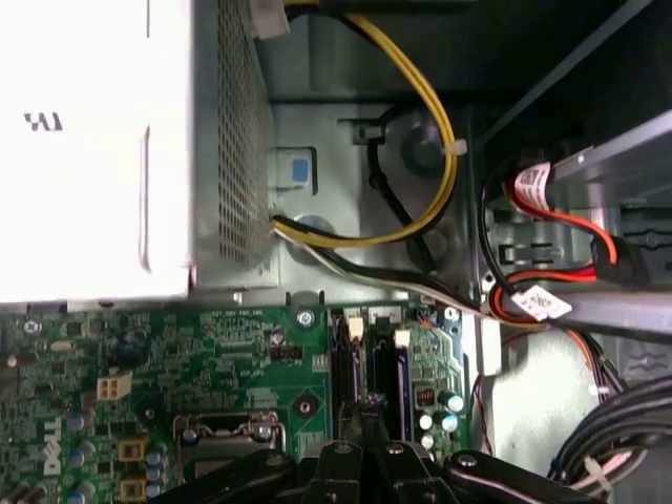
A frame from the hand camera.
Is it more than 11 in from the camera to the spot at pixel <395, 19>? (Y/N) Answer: N
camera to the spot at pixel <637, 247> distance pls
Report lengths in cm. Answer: Maybe 14.1 cm.
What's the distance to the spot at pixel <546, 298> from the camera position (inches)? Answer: Close to 5.2 in.
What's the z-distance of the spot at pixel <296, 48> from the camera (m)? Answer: Roughly 0.171 m.
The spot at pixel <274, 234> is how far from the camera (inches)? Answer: Its depth is about 7.9 in.
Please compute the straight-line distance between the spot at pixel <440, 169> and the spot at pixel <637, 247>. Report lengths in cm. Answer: I get 10.6 cm.
